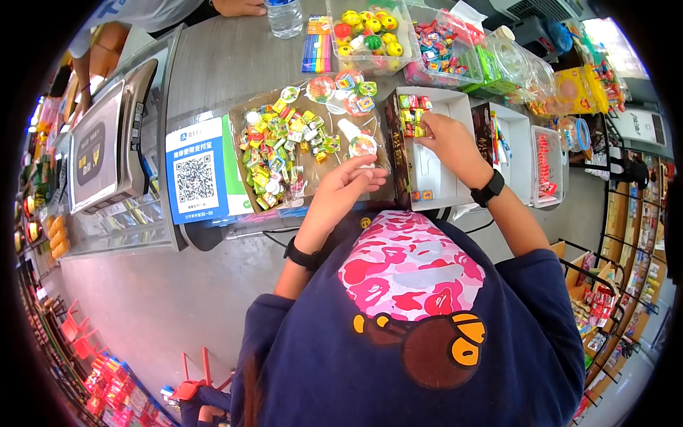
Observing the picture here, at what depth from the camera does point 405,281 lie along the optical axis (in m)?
0.208

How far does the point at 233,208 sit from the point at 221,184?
0.172ft

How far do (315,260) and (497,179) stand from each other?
0.300 m

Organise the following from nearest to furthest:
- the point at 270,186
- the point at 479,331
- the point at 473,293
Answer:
the point at 479,331 → the point at 473,293 → the point at 270,186

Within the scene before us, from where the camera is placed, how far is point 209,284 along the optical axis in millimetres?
1233

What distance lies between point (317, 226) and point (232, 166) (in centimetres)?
22.5

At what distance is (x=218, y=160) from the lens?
0.352 m

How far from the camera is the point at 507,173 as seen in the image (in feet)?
1.443

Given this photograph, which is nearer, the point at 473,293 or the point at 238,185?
the point at 473,293

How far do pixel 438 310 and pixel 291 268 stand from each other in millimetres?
213

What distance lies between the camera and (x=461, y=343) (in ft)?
0.460

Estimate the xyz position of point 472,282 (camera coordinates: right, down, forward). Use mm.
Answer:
(121, 52, 186)

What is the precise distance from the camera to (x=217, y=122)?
1.085 ft

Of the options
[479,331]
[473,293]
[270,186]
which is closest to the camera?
[479,331]

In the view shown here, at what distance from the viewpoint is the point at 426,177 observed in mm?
412

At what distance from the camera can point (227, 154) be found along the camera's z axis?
0.351m

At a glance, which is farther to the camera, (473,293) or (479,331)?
(473,293)

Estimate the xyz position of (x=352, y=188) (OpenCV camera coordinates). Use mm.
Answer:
(5, -54, 291)

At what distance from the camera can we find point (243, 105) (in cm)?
29.7

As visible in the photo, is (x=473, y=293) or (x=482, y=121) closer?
(x=473, y=293)

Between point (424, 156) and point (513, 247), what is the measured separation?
0.242 meters

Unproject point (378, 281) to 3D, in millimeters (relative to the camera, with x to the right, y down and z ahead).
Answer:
(29, 52, 210)

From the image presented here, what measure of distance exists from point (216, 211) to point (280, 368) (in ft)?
1.081
